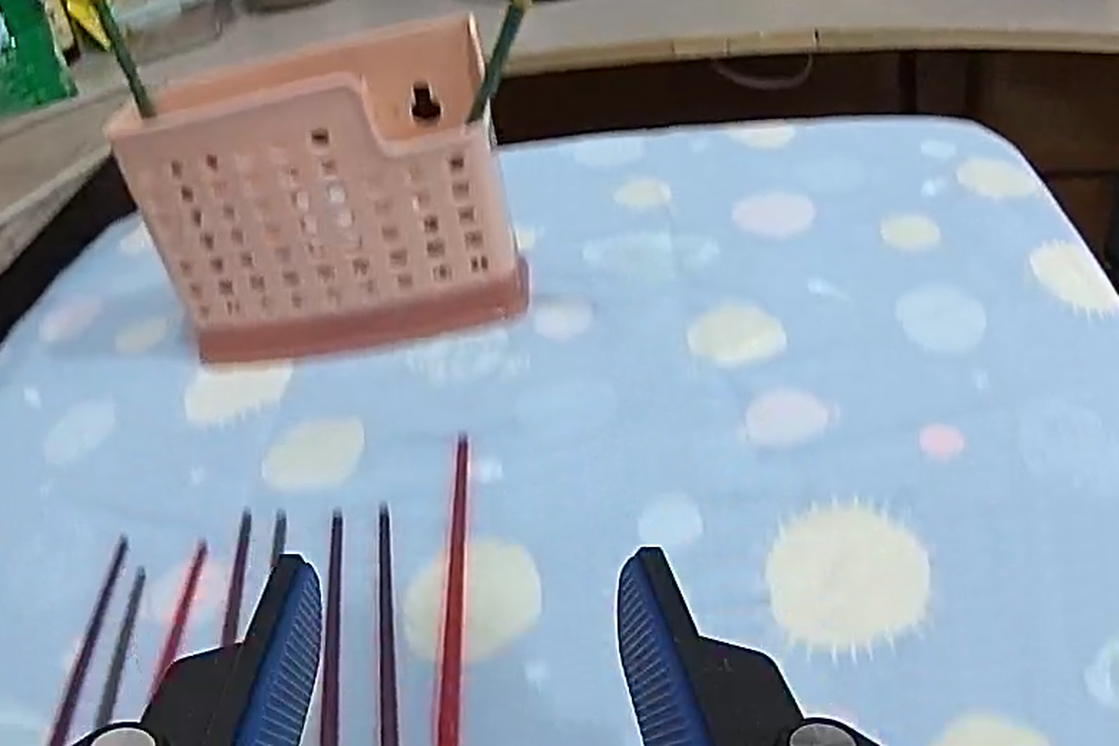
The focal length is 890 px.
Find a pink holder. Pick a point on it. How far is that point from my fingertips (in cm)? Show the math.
Where the fingertips would meet: pixel (476, 605), depth: about 12.9 cm
Pink holder: pixel (321, 201), depth: about 42.0 cm
Ahead = object depth - fingertip depth = 42.0 - 12.9 = 29.1 cm
Right of the fingertips: about -7.2 cm
Down from the fingertips: about -11.4 cm
Distance = sqrt(ahead^2 + right^2 + down^2) = sqrt(29.1^2 + (-7.2)^2 + (-11.4)^2) = 32.1 cm
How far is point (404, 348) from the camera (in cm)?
46.3
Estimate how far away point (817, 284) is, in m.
0.429
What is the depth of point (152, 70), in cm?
89.0
